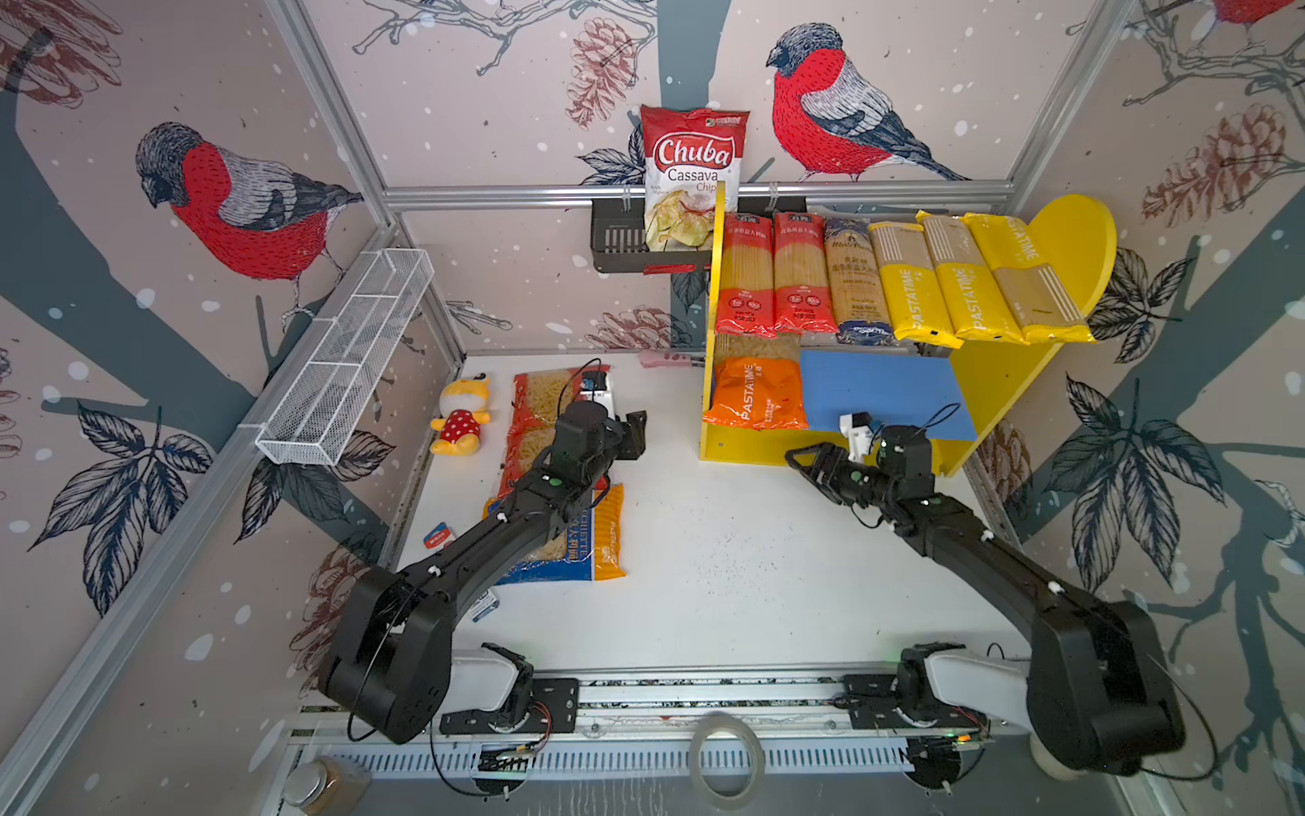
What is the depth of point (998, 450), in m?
1.02
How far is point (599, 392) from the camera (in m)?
0.73
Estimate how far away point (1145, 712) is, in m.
0.41
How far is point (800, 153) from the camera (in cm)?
91.9
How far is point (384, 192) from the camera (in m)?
0.93
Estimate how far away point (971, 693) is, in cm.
57.0
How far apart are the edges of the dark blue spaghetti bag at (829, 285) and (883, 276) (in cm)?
8.5
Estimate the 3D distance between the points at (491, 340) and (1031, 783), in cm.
130.2
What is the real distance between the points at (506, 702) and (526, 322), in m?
0.83
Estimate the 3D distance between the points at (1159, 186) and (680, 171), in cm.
67.7
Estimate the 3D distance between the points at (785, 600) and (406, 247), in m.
1.00
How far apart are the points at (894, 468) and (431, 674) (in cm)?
58.6
